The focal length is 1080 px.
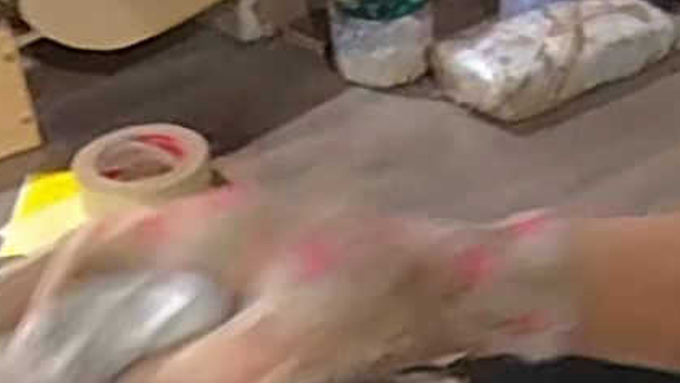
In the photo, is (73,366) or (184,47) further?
(184,47)

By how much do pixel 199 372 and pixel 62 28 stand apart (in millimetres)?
768

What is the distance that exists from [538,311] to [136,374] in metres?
0.119

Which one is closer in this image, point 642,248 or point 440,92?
point 642,248

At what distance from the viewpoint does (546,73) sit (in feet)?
3.428

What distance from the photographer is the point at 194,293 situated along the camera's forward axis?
31.8 cm

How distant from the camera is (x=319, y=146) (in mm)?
1028

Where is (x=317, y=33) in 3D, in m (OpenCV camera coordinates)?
(-0.024, -0.178, 1.229)

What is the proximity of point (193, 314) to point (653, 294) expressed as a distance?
0.470 feet

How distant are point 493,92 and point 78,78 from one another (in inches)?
18.62

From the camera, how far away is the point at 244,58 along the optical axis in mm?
1238

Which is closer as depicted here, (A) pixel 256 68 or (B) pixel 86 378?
(B) pixel 86 378

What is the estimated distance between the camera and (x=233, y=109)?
50.24 inches

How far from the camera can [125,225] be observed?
0.328 meters

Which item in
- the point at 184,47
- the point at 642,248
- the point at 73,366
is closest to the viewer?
the point at 73,366

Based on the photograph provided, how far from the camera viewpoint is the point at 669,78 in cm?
109.9

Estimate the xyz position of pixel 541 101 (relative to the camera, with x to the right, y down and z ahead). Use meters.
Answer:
(0.199, -0.089, 1.051)

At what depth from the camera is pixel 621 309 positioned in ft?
1.119

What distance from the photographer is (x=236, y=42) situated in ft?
4.030

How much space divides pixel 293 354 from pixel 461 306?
5.4 centimetres

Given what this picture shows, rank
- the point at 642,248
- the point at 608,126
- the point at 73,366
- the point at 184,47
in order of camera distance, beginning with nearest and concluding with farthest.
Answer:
1. the point at 73,366
2. the point at 642,248
3. the point at 608,126
4. the point at 184,47

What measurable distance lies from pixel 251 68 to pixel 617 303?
94.2 cm

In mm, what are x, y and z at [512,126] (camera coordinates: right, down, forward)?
(171, -64, 1062)
